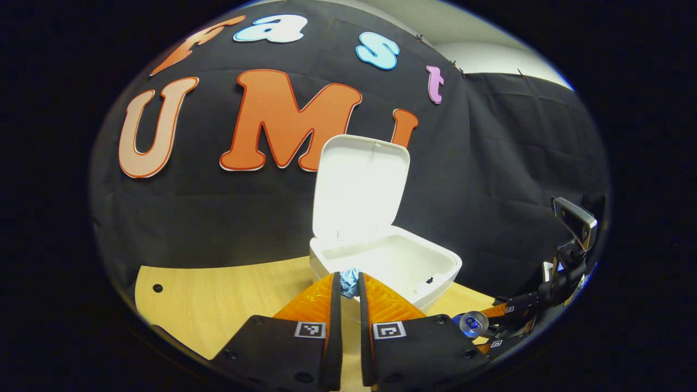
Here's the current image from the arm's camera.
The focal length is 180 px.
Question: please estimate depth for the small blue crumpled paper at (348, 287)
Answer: Approx. 122 mm

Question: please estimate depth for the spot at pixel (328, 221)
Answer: Approx. 284 mm

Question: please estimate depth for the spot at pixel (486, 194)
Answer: Approx. 711 mm

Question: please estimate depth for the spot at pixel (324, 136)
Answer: Approx. 452 mm

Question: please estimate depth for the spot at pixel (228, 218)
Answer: Approx. 392 mm

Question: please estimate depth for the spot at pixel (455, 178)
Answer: Approx. 830 mm

